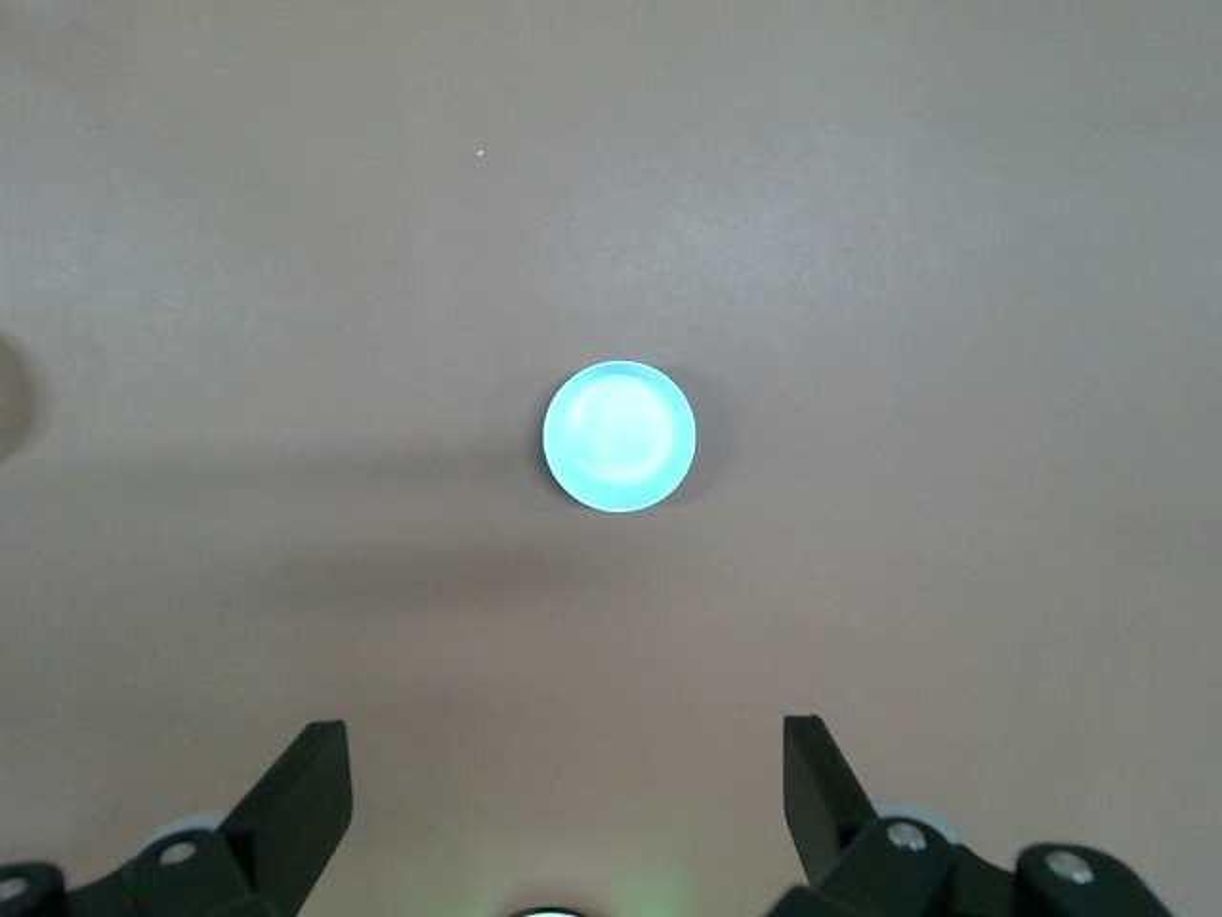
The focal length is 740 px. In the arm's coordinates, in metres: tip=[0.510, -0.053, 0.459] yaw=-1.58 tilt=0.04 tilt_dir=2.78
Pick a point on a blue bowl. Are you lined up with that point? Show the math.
Blue bowl: pixel (621, 421)
Going straight down, the gripper lands at: (605, 449)
Gap right in the image ≈ 0.014 m
Gap up in the image ≈ 0.023 m
Image right, in the arm's axes = (cos(yaw), sin(yaw)) = (cos(-1.58), sin(-1.58)) = (-0.009, -1.000)
Image up, in the arm's axes = (-sin(yaw), cos(yaw)) = (1.000, -0.009)
Move = gap right × image right + gap up × image up = 0.014 × (-0.009, -1.000) + 0.023 × (1.000, -0.009) = (0.023, -0.014) m
Target = tip + move = (0.510, -0.053) + (0.023, -0.014) = (0.533, -0.067) m
Length of the move = √(0.023² + (-0.014)²) = 0.027 m
Lined up (within 0.02 m)? 0.027 ≥ 0.02, so no
